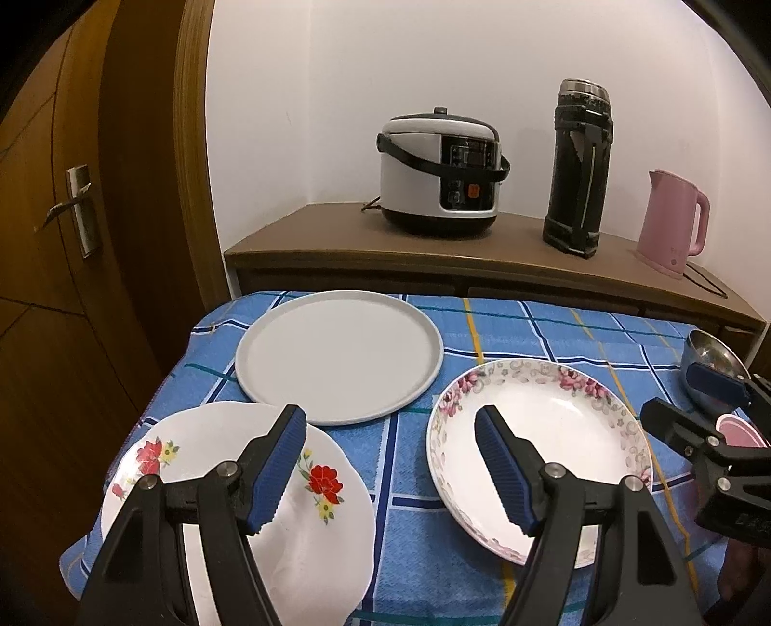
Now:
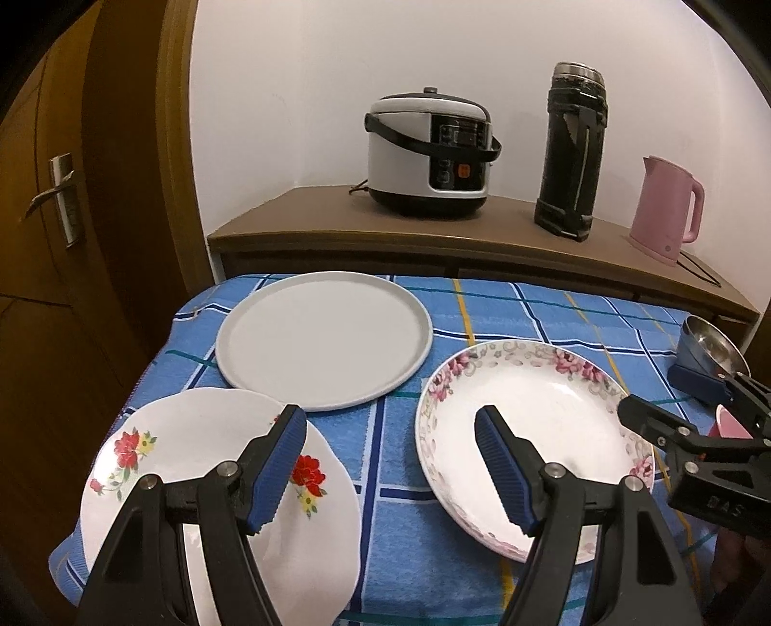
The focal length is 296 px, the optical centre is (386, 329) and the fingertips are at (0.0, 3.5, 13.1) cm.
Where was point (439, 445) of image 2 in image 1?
[448, 458]
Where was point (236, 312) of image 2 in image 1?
[254, 329]
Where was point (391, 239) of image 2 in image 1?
[403, 259]
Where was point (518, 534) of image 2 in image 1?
[520, 536]
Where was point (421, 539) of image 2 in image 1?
[430, 544]
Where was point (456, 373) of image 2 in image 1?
[465, 391]
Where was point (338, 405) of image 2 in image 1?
[354, 419]
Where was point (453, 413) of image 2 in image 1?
[462, 428]
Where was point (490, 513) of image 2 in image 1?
[494, 521]
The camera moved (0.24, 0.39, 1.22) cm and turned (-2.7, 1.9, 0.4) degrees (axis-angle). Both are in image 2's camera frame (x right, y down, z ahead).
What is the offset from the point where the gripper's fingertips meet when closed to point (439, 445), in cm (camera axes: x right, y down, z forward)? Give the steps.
Same point in image 1: (448, 458)
Lens distortion: small
Without the rotation = (448, 458) rotated by (2.7, -1.9, -0.4) degrees = (438, 441)
Shift in y = 441 - 445 = -4 px, too small to triangulate
Depth ≈ 15.4 cm
Right of the camera ≈ 2.9 cm
Down from the camera ≈ 6.5 cm
Offset = (right, down, depth) - fingertips = (2.9, 6.5, 15.4) - (0.0, 3.5, 13.1) = (2.9, 3.0, 2.3) cm
If I closed now, would that point be between the fingertips? no
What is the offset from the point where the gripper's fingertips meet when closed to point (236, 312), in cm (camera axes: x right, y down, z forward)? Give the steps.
Same point in image 1: (254, 329)
Lens distortion: small
Without the rotation = (254, 329) rotated by (2.7, -1.9, -0.4) degrees = (242, 316)
Shift in x = 242 - 236 = 6 px, too small to triangulate
Depth ≈ 25.2 cm
Right of the camera ≈ -14.1 cm
Down from the camera ≈ -1.6 cm
Offset = (right, down, depth) - fingertips = (-14.1, -1.6, 25.2) - (0.0, 3.5, 13.1) = (-14.1, -5.1, 12.1) cm
If I closed now, would that point be between the fingertips? no
